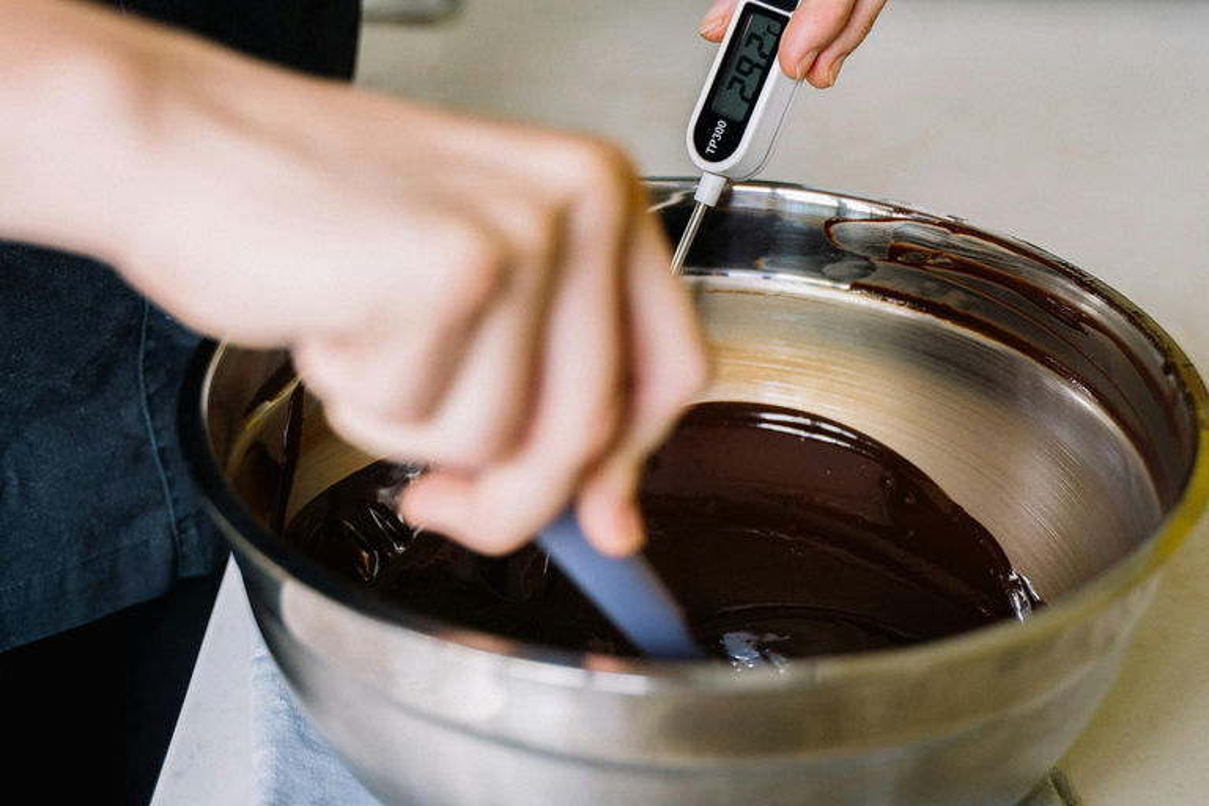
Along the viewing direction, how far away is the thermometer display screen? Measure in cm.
47.6 cm
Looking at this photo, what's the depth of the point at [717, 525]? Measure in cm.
43.8 cm
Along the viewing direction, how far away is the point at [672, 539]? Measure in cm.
43.0 cm
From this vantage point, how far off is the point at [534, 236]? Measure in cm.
25.2 cm
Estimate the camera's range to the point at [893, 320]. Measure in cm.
46.3 cm
